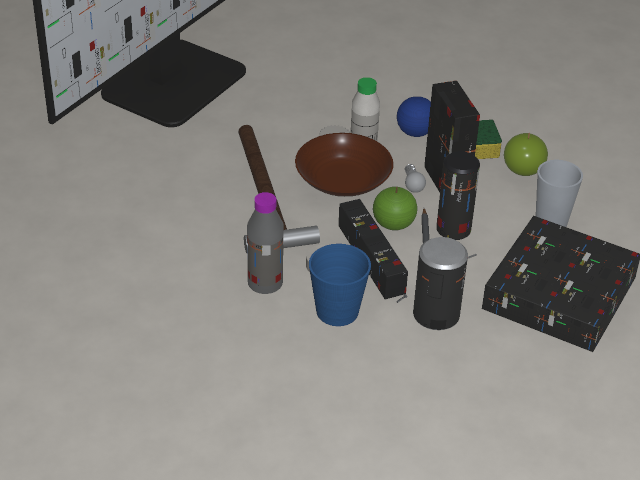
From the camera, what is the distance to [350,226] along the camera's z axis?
1980mm

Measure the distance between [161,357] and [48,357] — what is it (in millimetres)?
152

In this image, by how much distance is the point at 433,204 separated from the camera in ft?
6.818

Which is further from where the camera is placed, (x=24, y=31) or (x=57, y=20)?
(x=24, y=31)

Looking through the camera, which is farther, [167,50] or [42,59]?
[167,50]

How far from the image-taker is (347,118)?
88.34 inches

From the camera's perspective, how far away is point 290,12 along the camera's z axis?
2.493 metres

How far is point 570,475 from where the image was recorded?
168.0 cm

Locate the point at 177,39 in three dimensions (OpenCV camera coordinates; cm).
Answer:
(-24.2, -34.0, 227.1)

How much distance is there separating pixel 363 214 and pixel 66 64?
0.502 m

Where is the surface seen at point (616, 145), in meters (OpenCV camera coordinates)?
(0.489, -0.156, 2.207)

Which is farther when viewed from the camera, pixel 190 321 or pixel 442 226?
pixel 442 226

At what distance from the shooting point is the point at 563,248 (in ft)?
6.346

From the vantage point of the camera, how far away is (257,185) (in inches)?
81.56

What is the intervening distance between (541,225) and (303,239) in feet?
1.153

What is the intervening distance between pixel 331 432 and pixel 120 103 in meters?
0.786

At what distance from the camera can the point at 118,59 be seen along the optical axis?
2129 mm
